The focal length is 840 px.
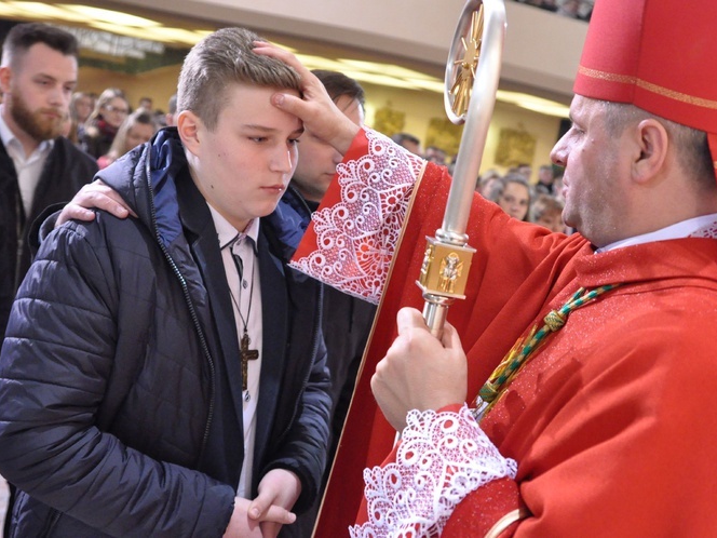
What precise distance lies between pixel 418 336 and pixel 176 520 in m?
0.67

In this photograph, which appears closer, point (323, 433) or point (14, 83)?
point (323, 433)

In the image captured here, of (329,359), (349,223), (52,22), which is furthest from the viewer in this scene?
(52,22)

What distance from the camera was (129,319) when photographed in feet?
5.66

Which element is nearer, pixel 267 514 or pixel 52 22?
pixel 267 514

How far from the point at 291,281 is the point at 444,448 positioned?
0.77m

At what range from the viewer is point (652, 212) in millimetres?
1531

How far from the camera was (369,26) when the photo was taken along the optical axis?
10.5 metres

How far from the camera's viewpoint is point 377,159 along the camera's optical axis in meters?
2.02

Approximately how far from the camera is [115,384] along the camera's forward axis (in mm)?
1737

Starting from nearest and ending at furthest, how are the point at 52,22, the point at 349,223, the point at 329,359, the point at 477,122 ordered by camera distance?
the point at 477,122, the point at 349,223, the point at 329,359, the point at 52,22

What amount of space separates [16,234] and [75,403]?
5.07ft

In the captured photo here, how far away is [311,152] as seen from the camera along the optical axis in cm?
277

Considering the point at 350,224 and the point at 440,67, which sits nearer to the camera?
the point at 350,224

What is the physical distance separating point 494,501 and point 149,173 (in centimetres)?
102

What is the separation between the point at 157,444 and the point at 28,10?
11584mm

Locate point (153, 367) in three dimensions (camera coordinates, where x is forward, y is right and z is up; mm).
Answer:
(1757, -428, -207)

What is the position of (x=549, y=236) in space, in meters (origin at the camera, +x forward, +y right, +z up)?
(1.97, 0.44, 0.08)

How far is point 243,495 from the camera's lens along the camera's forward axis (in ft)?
6.50

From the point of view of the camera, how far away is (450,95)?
5.45 feet

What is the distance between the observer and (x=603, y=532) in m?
1.27

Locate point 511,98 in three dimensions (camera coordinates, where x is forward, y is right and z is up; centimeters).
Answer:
(1443, 262, 291)

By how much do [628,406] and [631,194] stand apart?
41cm
